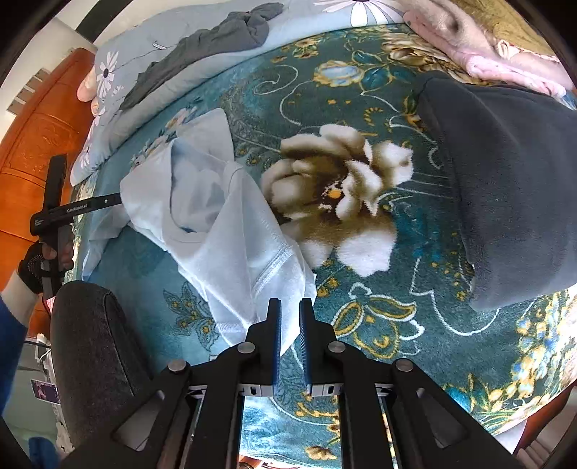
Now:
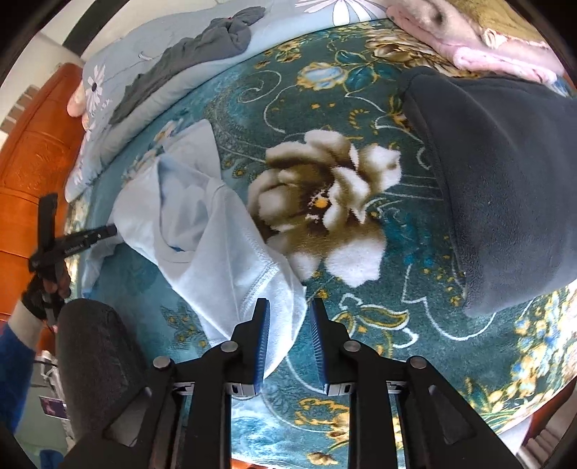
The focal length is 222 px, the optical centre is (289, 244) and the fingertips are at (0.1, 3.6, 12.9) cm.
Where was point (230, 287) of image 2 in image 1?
[245, 266]
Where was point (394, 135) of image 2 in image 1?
[407, 134]
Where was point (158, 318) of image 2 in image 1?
[161, 302]
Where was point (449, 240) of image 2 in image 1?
[458, 235]
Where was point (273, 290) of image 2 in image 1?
[287, 273]
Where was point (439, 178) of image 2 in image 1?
[449, 177]
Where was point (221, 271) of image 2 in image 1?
[236, 250]
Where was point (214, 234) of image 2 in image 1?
[230, 214]
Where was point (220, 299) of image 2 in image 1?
[231, 279]
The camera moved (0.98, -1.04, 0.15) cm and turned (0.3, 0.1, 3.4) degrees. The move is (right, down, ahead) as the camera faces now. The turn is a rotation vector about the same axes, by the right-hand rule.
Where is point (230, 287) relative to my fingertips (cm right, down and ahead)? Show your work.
Same point in image 1: (245, 266)
Lens distortion: small
Corrected for the turn = (245, 266) rotated by (-0.3, -0.1, -3.4) degrees = (246, 270)
Parallax in y = 270 − 287 = -17 px
Pixels from centre = 270 − 244 = 26 px
Depth = (focal length × move down − pixels from centre × move ahead) ÷ parallax = (222 × (-1.04) − 26 × 0.15) ÷ (-17) = (-230.88 − 3.9) ÷ (-17) = -234.78 ÷ (-17) = 13.8 cm
Right of the camera ≈ -3.8 cm
Down from the camera ≈ 2.8 cm
Offset = (right, down, depth) − fingertips = (-3.8, 2.8, 13.8) − (0.1, 3.6, 12.9) = (-3.9, -0.8, 0.9) cm
Would closing now pinch that exact spot? maybe
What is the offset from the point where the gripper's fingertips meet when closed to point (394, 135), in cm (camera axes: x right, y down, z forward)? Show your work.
Same point in image 1: (407, 134)
Lens distortion: too large to triangulate
Depth ≈ 18.3 cm
Right of the camera ≈ 10.4 cm
Down from the camera ≈ -10.9 cm
Offset = (right, down, depth) − fingertips = (10.4, -10.9, 18.3) − (0.1, 3.6, 12.9) = (10.3, -14.5, 5.4) cm
Would closing now pinch that exact spot? no
